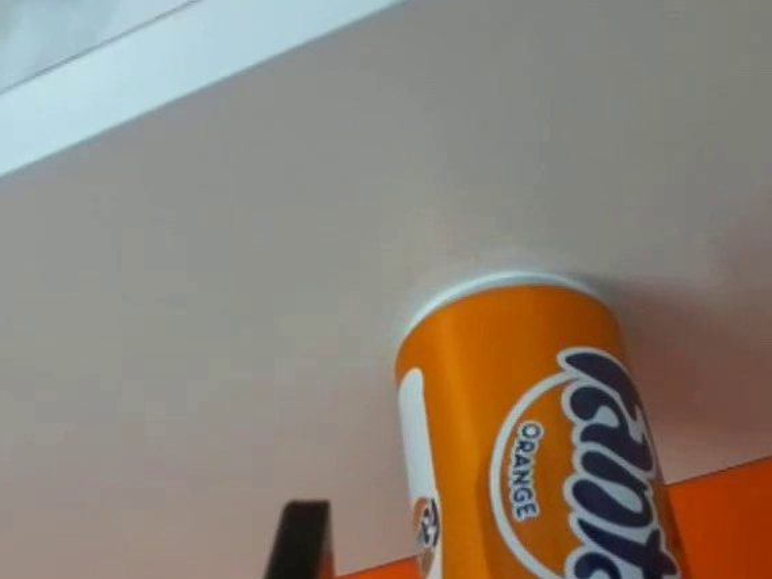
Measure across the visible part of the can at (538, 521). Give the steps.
True size ≈ 5.1 cm
Edges: (417, 536), (671, 505)
Apparent size = √((671 − 417)² + (536 − 505)²) = 256 px
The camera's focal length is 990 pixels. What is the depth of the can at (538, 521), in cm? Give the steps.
Distance = focal length × true size ÷ apparent size = 990 × 5.1 ÷ 256 = 19.7 cm
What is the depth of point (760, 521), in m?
0.303
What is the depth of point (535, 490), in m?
0.189
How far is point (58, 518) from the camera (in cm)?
29.0
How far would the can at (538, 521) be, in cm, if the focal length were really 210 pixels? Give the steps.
Distance = focal length × true size ÷ apparent size = 210 × 5.1 ÷ 256 = 4.2 cm
